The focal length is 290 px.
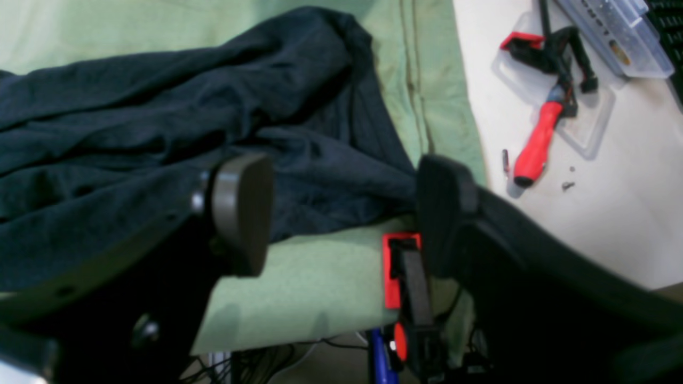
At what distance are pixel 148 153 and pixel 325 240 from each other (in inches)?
5.43

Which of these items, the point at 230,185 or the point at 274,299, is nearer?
the point at 230,185

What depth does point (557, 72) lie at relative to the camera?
10.19 inches

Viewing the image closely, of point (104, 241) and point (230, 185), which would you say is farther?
point (104, 241)

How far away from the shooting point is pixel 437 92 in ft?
0.813

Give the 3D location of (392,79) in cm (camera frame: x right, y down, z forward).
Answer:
(4.3, -9.5, 24.5)

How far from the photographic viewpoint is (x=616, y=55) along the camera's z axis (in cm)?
26.9

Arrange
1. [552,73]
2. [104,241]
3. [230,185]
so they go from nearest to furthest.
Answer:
[230,185]
[104,241]
[552,73]

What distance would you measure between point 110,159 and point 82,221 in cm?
4.3

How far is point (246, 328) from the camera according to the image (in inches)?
8.22

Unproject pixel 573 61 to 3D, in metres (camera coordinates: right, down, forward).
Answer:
(0.218, -0.123, 0.272)

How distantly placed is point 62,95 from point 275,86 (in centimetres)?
14.3

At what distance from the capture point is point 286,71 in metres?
0.217

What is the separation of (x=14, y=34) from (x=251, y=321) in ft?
0.896

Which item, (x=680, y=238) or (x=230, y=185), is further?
(x=680, y=238)

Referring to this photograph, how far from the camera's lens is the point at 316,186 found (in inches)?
8.38

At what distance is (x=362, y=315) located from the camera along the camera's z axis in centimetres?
21.9

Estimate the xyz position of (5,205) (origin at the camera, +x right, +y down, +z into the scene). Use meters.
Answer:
(-0.208, 0.008, 0.177)

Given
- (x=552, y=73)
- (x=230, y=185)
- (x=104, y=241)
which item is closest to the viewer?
(x=230, y=185)

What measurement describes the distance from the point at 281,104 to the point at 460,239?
0.174m

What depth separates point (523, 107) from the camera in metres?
0.258

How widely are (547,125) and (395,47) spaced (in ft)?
0.470

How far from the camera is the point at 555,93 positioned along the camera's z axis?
256mm
